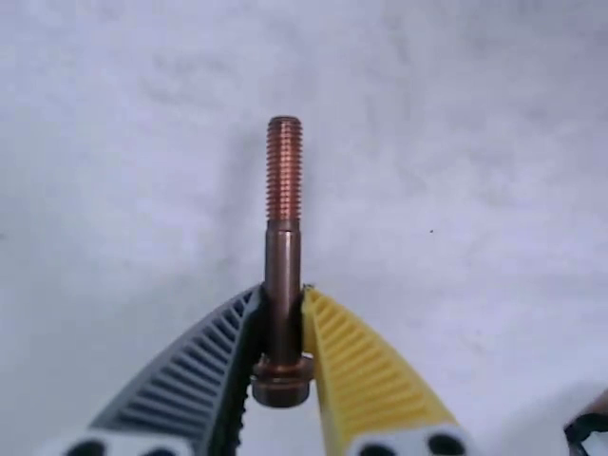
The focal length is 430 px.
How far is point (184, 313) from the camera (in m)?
0.167
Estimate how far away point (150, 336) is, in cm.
17.0
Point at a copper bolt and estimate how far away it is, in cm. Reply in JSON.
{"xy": [283, 372], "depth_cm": 11.6}
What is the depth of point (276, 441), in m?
0.197
